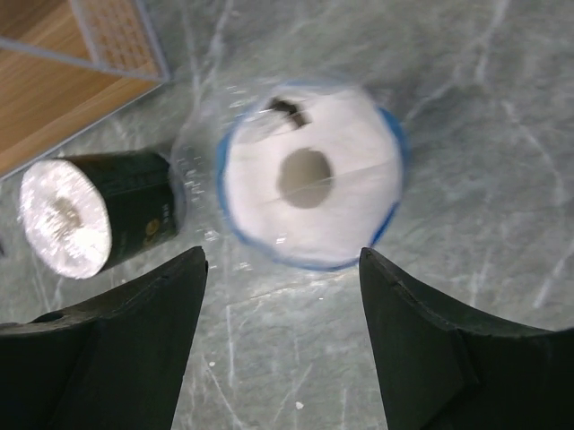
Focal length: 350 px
I'd like the distance from the camera to the surface at [161, 301]. I need it in centimeters.
10.1 cm.
depth from camera for the surface at [326, 28]
I need it in centimeters.
27.8 cm.
Which of the two, the surface at [251, 356] or the surface at [543, 169], is further from the camera?
The surface at [251, 356].
What depth would a depth sensor at the camera report for the surface at [373, 290] in centimeters?
12.1 cm.
depth of the surface at [496, 31]
I need it in centimeters.
24.2 cm.
